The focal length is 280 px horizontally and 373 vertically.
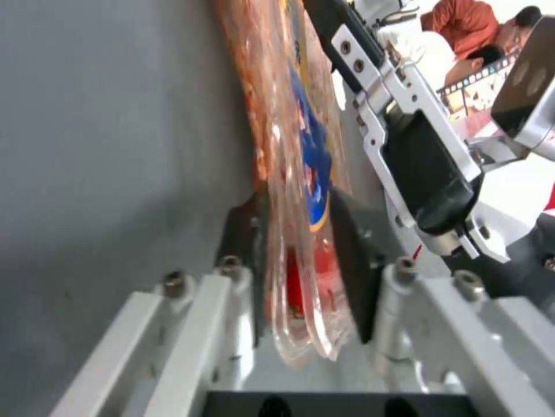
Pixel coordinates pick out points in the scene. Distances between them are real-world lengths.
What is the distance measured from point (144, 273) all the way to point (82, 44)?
5.9 cm

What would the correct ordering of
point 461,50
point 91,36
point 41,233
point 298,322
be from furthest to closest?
1. point 461,50
2. point 298,322
3. point 91,36
4. point 41,233

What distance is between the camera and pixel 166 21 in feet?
0.40

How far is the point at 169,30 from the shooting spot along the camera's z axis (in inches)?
4.83

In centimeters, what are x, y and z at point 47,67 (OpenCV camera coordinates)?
(-6.6, -3.1, 8.0)

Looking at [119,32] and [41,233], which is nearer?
[41,233]

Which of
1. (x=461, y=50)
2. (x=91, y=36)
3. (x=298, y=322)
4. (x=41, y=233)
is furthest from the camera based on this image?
(x=461, y=50)

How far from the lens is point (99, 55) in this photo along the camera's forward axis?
0.308ft

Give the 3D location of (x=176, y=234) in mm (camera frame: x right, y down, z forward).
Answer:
(-38, 7, 107)

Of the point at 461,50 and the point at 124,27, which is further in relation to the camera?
the point at 461,50

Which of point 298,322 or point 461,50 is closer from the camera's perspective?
point 298,322

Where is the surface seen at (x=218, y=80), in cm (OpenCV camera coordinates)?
(-3.0, -5.1, 14.5)

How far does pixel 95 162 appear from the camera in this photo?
0.281 ft

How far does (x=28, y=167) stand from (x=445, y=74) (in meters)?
2.19

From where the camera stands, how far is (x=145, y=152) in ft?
0.33

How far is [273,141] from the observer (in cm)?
12.5

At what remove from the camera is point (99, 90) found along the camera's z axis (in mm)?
91

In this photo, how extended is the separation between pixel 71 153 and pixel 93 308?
3.4 centimetres

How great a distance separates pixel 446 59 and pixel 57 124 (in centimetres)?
221.6

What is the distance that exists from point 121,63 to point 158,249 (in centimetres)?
5.1

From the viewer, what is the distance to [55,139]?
78mm

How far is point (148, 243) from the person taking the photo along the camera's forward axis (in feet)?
0.31
